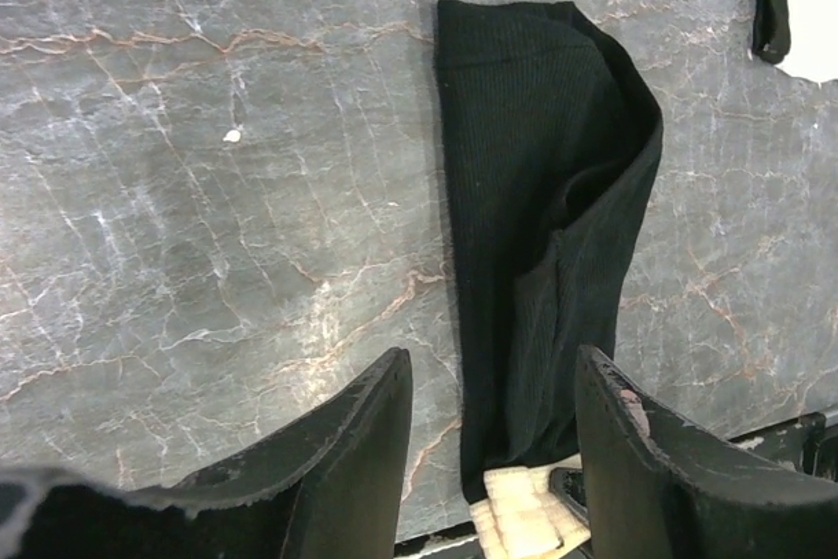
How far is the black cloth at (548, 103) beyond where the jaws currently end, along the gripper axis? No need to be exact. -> 130 millimeters
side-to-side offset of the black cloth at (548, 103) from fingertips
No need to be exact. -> right: 23 millimeters
